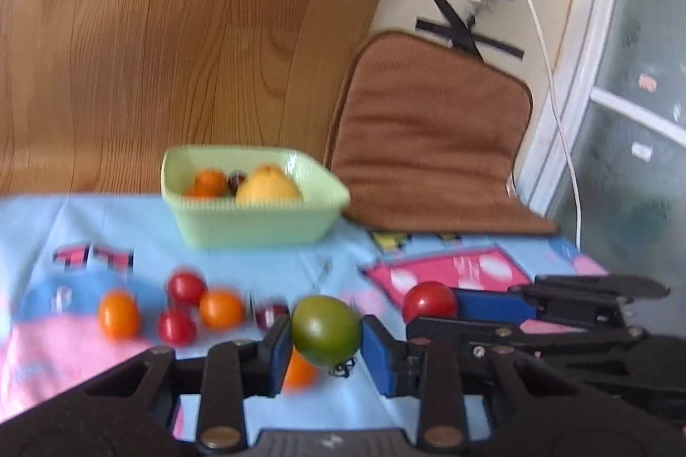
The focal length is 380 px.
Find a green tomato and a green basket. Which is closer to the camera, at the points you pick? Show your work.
Green tomato: at (325, 330), depth ≈ 14.3 cm
Green basket: at (252, 223), depth ≈ 31.4 cm
Comparison: 14.3 < 31.4
Closer to the camera: green tomato
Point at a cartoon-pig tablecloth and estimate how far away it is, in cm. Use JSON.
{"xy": [45, 243], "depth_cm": 26.7}
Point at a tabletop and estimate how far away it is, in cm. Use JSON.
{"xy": [9, 233], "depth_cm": 26.3}
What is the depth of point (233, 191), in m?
0.414
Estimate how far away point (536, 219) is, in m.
0.546
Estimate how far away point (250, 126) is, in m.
0.456
